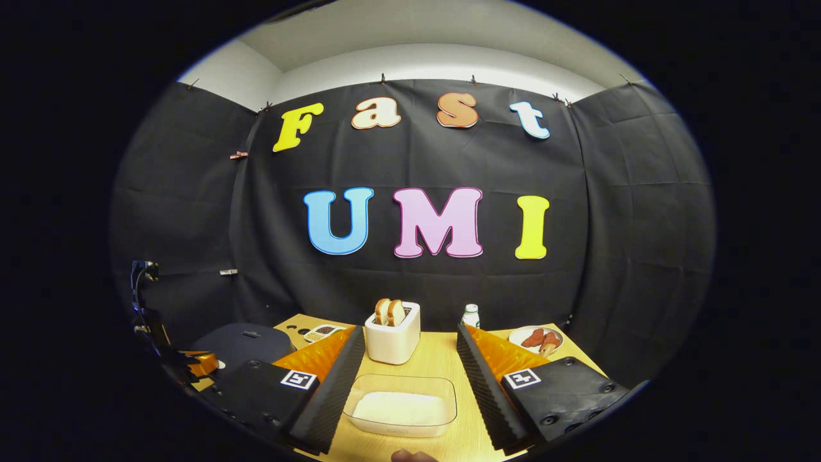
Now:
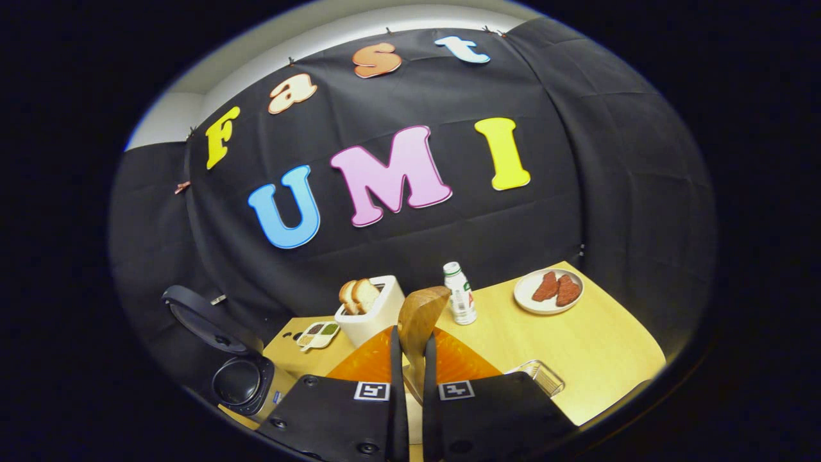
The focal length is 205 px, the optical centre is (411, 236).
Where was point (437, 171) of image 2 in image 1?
[477, 231]
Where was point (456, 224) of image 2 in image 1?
[476, 276]
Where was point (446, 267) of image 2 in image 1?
[468, 306]
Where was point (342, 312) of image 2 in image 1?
[373, 320]
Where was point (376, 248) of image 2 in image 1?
[405, 278]
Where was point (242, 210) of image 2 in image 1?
[293, 203]
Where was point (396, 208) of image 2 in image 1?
[435, 251]
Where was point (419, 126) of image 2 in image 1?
[474, 188]
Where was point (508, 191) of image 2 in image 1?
[525, 260]
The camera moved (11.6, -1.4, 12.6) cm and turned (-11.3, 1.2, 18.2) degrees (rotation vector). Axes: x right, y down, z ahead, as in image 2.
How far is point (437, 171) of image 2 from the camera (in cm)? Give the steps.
Match in image 1: (477, 231)
Lens distortion: too large to triangulate
Estimated depth ~ 65.6 cm
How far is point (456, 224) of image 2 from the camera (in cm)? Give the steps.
Match in image 1: (476, 276)
Lens distortion: too large to triangulate
Estimated depth ~ 69.9 cm
